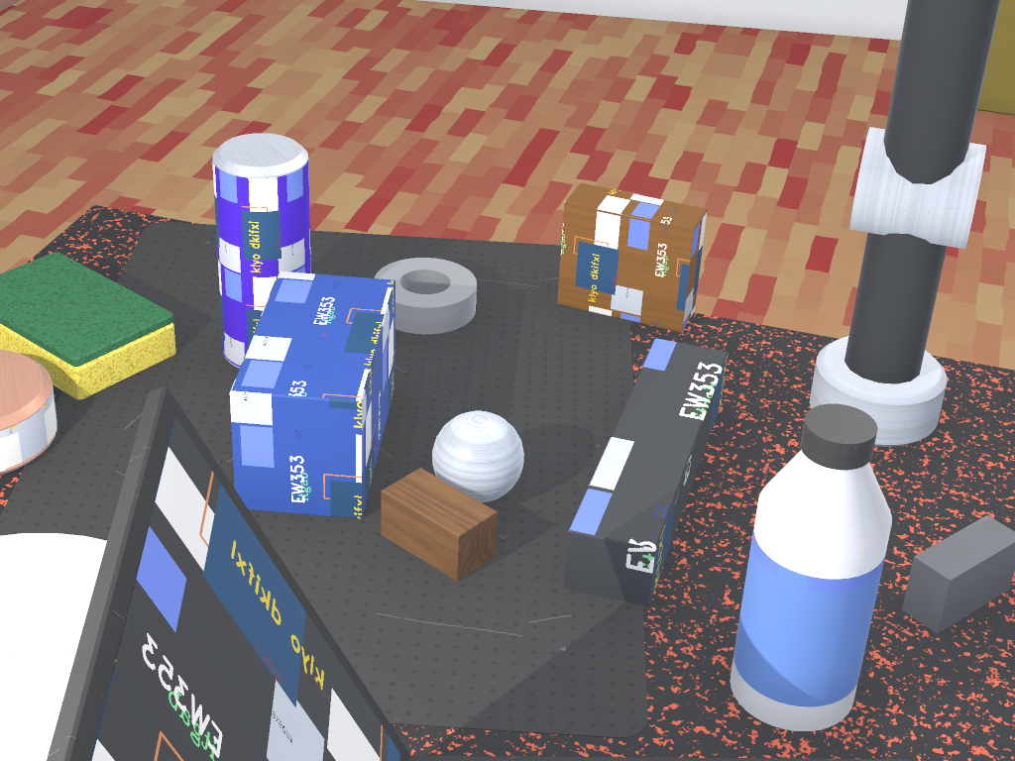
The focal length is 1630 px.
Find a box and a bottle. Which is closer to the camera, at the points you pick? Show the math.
Box: at (630, 257), depth ~ 101.0 cm
Bottle: at (813, 577), depth ~ 68.6 cm
Compare the depths: 68.6 < 101.0
Answer: bottle
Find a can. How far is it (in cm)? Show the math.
Position in the image: (258, 227)
Opposite edges: (217, 252), (309, 247)
Apparent span = sqrt((309 - 217)**2 + (252 - 247)**2) = 92 px
True span ~ 5.2 cm
Distance = focal length * true span / apparent span = 1630 * 5.2 / 92 = 92.1 cm
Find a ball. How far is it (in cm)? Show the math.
Position in the image: (479, 455)
Opposite edges: (441, 431), (520, 476)
Apparent span = sqrt((520 - 441)**2 + (476 - 431)**2) = 91 px
True span ~ 4.7 cm
Distance = focal length * true span / apparent span = 1630 * 4.7 / 91 = 84.2 cm
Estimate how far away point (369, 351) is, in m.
0.85
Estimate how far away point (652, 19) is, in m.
3.74
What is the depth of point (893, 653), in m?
0.78
